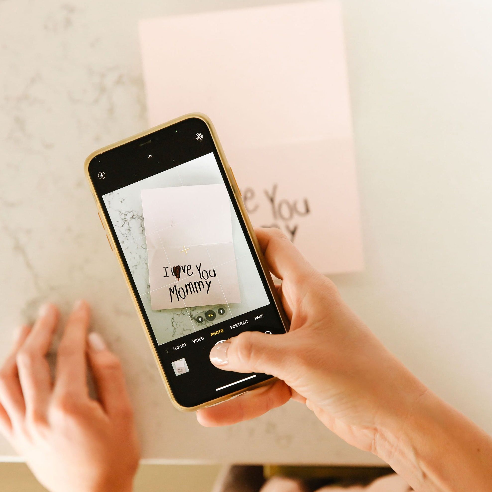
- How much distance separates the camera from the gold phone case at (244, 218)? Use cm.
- 29 centimetres or so.
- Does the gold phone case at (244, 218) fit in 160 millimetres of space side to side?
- Yes.
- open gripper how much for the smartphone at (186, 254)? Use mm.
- Roughly 74 millimetres.
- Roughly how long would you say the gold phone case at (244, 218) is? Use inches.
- About 6 inches.
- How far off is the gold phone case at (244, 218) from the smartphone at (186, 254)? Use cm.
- approx 4 centimetres
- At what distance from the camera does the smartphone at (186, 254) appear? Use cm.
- The camera is 29 centimetres from the smartphone at (186, 254).
